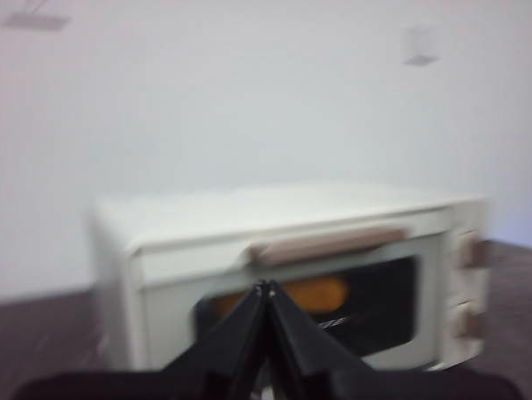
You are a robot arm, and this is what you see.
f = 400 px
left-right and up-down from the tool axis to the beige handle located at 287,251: 14mm to the right and 49mm down.
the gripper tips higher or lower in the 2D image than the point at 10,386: Higher.
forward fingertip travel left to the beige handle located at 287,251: 140mm.
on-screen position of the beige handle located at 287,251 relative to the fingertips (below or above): Above.
